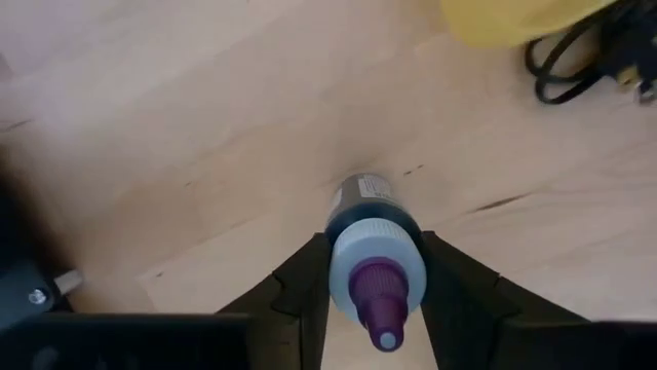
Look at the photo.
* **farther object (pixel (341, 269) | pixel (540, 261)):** pixel (540, 261)
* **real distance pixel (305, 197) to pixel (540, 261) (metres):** 0.143
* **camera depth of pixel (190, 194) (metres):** 0.203
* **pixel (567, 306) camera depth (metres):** 0.196
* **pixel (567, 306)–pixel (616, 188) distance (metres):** 0.074
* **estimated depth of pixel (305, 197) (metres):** 0.197
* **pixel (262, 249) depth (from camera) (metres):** 0.206
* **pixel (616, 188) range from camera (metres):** 0.180
